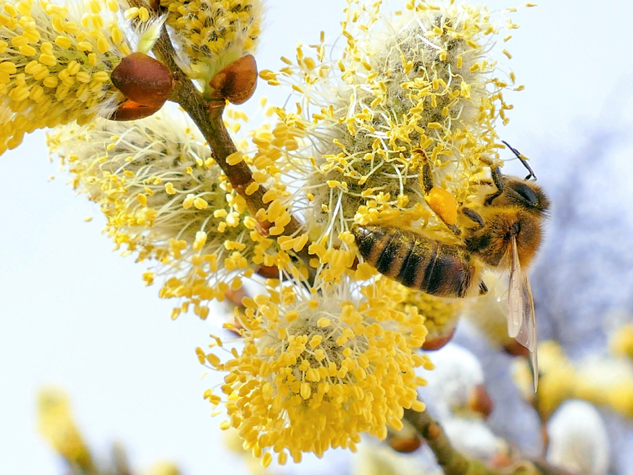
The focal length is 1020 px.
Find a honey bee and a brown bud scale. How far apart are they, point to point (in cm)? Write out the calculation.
Honey bee: pixel (477, 250), depth ~ 7.1 cm
Brown bud scale: pixel (143, 79), depth ~ 5.9 cm
Gap in the image plane ~ 2.3 cm
Depth gap = 7.1 - 5.9 = 1.2 cm
Straight-line distance = sqrt(gap in the image plane**2 + depth gap**2) = sqrt(2.3**2 + 1.2**2) = 2.6 cm
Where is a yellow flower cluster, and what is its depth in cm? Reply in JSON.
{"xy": [168, 205], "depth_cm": 6.9}
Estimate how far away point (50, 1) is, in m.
0.060
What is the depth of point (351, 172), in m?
0.065
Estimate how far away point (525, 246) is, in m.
0.072
